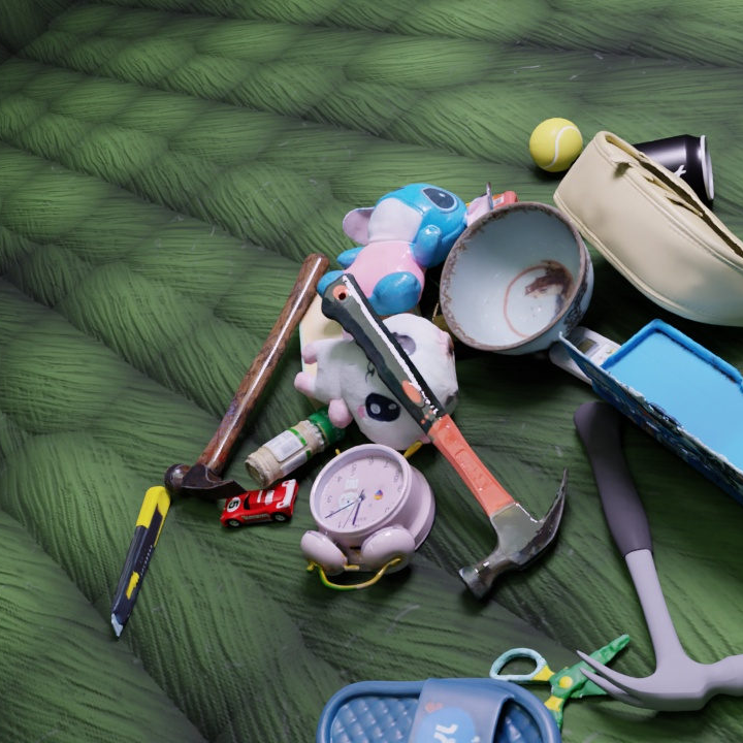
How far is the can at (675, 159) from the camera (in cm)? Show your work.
Edge pixels: (635, 143), (712, 206)
Actual size ≈ 11.2 cm
Size in pixels = √((712 − 635)² + (206 − 143)²) = 99 px
Focal length ≈ 950 px
Depth = focal length × actual size ÷ size in pixels = 950 × 11.2 ÷ 99 = 107.5 cm
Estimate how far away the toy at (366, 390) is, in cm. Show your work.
Edge pixels: (294, 381), (457, 381)
Actual size ≈ 16.8 cm
Size in pixels = 457 − 294 = 163 px
Depth = focal length × actual size ÷ size in pixels = 950 × 16.8 ÷ 163 = 97.9 cm
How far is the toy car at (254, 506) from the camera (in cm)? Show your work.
Edge pixels: (220, 519), (296, 497)
Actual size ≈ 8.2 cm
Size in pixels = √((296 − 220)² + (519 − 497)²) = 79 px
Depth = focal length × actual size ÷ size in pixels = 950 × 8.2 ÷ 79 = 98.6 cm
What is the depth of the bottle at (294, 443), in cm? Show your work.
Edge pixels: (250, 477), (331, 421)
Actual size ≈ 10.3 cm
Size in pixels = √((331 − 250)² + (477 − 421)²) = 98 px
Depth = focal length × actual size ÷ size in pixels = 950 × 10.3 ÷ 98 = 99.8 cm
